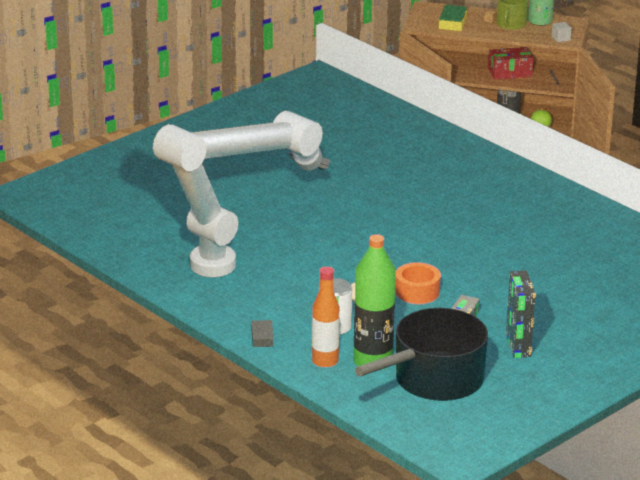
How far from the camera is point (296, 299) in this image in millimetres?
5331

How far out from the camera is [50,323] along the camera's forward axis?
6903 mm

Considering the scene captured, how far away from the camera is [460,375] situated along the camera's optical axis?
4.953m

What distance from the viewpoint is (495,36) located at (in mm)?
6880

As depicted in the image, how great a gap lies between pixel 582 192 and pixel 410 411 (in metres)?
1.085

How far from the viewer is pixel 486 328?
501.9cm

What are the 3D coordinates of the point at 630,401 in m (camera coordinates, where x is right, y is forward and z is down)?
(0.677, 5.026, 0.352)

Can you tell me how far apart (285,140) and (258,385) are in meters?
1.460

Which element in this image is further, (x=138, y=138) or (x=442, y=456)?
(x=138, y=138)

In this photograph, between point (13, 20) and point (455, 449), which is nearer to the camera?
point (455, 449)

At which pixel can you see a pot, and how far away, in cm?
[437, 354], 513.0 cm

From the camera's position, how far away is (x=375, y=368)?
15.911ft

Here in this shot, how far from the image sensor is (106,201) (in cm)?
571.8

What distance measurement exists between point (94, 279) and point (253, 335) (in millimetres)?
2049

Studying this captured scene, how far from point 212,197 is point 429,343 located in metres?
0.618

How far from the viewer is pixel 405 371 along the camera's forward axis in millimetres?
4987

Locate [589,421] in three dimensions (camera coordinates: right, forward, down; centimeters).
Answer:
(57.7, 493.9, 38.9)
